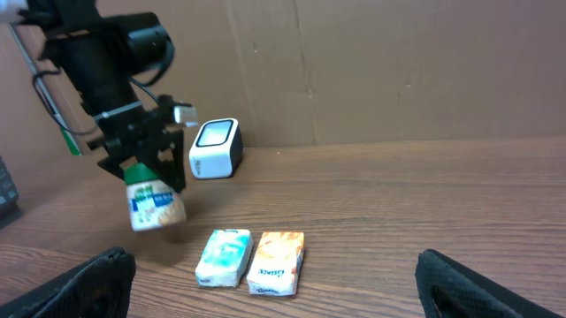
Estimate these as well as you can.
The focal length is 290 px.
So how far away from us is the spot at pixel x=360, y=24 in this picture? -> 52.2 centimeters
distance camera the spot at pixel x=219, y=204 -> 49.7 centimeters
Could you estimate how much farther the spot at pixel x=229, y=238 is from the camera than the spot at pixel x=369, y=293? -> 7.3 centimeters
